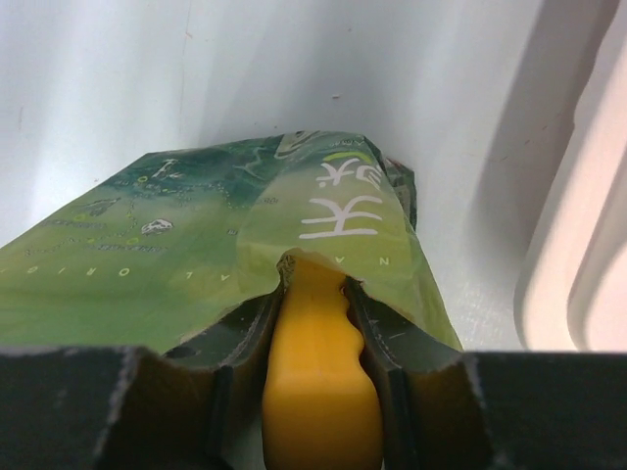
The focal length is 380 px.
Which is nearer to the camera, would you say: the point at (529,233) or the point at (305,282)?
The point at (305,282).
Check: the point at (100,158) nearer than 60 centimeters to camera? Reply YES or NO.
YES.
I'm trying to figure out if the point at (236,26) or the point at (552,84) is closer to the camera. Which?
The point at (552,84).
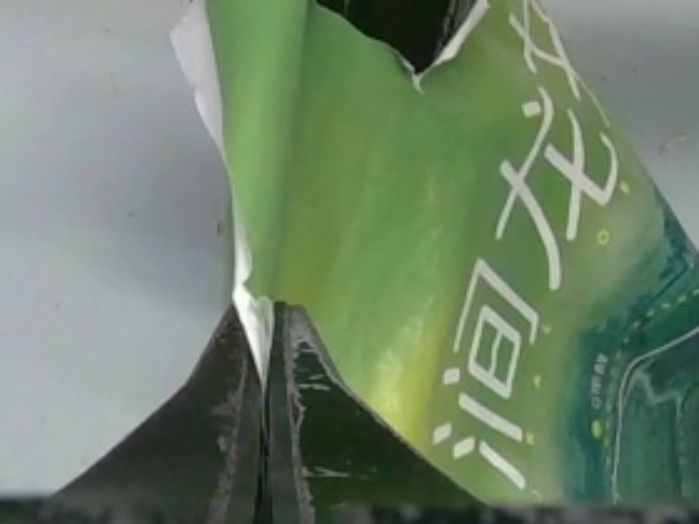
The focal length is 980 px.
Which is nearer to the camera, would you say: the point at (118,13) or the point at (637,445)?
The point at (637,445).
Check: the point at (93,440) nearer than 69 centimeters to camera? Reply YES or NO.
YES.
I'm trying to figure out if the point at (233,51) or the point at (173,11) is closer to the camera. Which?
The point at (233,51).
